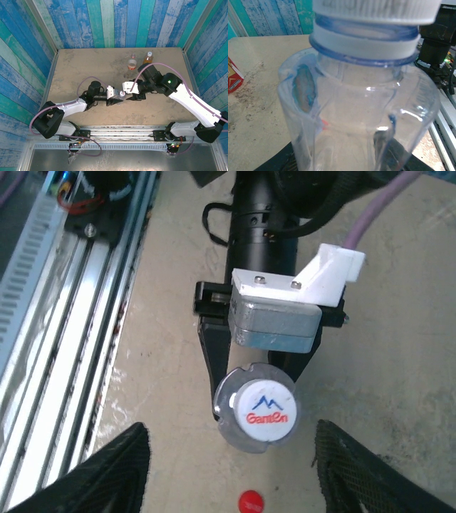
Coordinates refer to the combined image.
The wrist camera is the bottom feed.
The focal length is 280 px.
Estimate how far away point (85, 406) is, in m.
0.334
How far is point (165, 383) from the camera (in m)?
0.359
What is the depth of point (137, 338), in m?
0.366
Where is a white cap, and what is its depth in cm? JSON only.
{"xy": [264, 410], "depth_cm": 14.3}
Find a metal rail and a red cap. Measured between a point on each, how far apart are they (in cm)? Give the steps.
Metal rail: at (64, 314), depth ≈ 35.4 cm
Red cap: at (250, 501), depth ≈ 33.6 cm
Offset in the image plane ≈ 32.9 cm
Depth offset = 35.4 - 33.6 = 1.8 cm
Total distance = sqrt(offset in the image plane^2 + depth offset^2) = sqrt(32.9^2 + 1.8^2) = 32.9 cm
